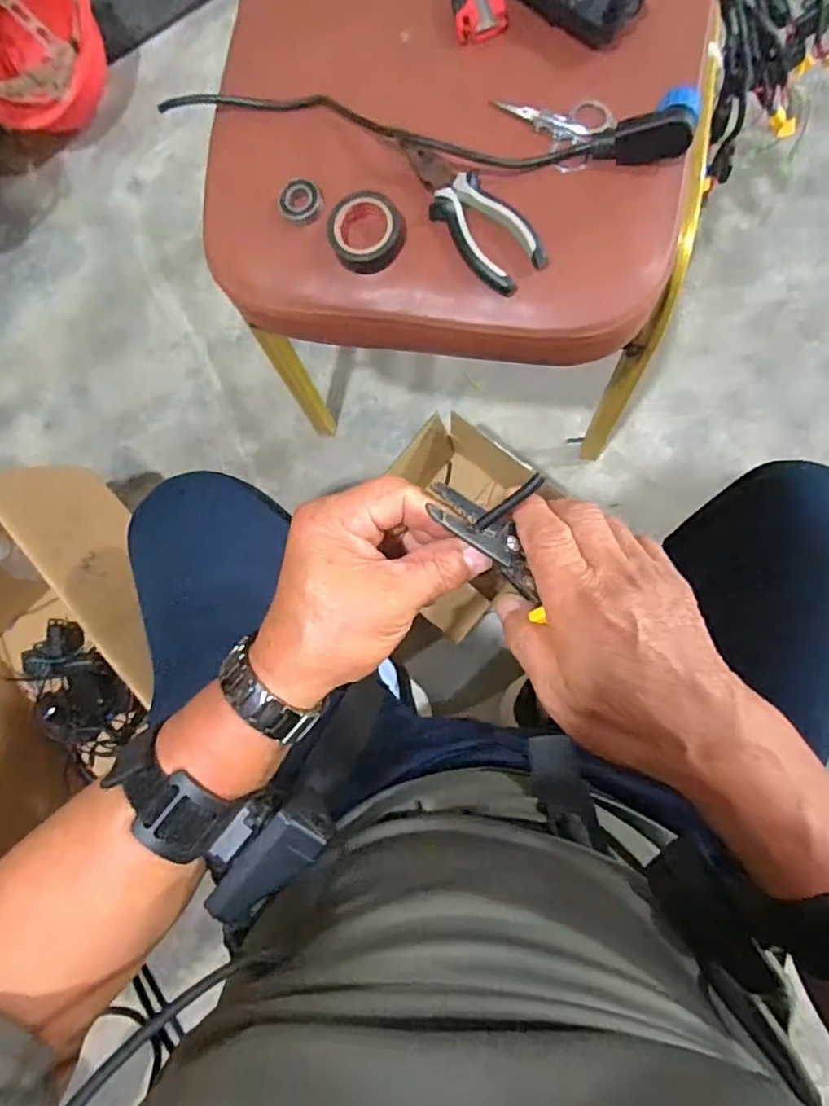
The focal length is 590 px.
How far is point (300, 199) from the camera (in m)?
0.454
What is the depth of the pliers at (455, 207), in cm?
43.7
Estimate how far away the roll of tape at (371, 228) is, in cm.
44.9
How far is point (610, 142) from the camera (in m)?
0.430
